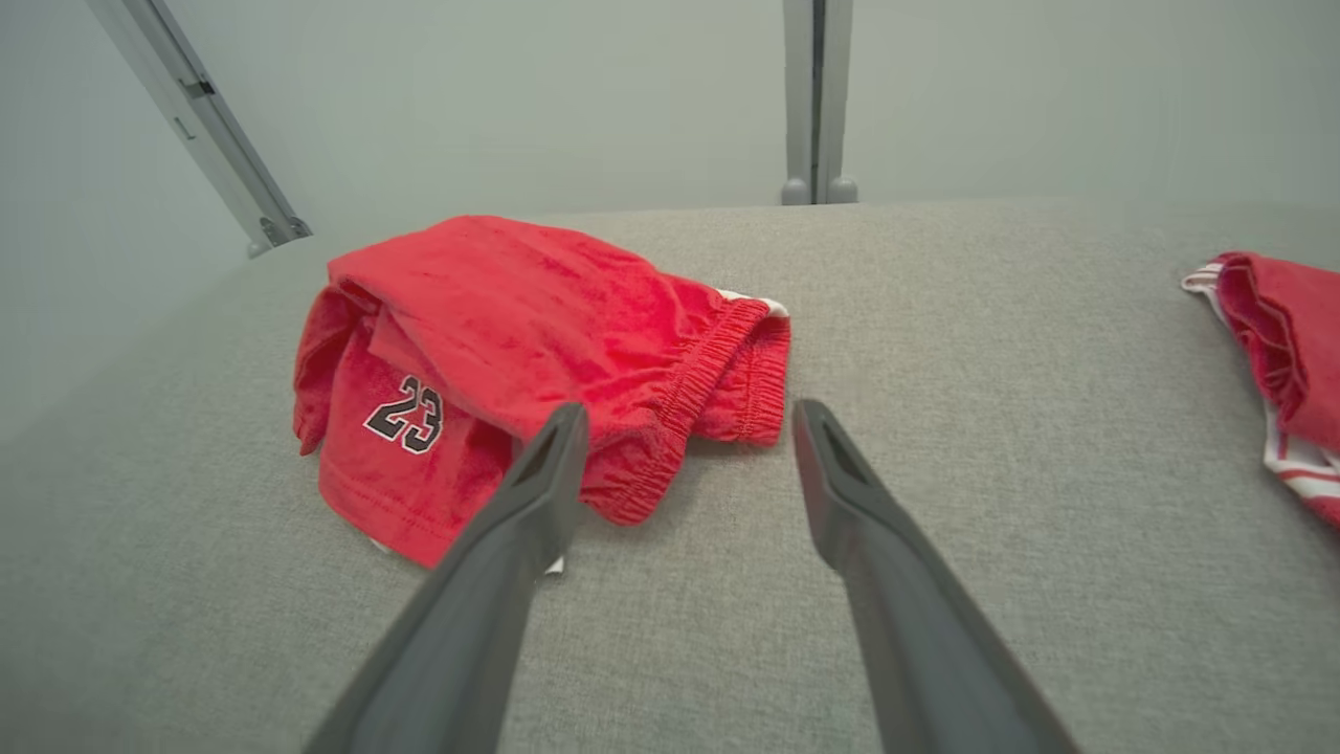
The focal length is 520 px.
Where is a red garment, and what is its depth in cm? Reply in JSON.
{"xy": [490, 317], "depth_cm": 20.6}
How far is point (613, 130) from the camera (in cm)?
78.4
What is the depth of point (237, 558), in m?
0.250
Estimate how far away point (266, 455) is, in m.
0.295
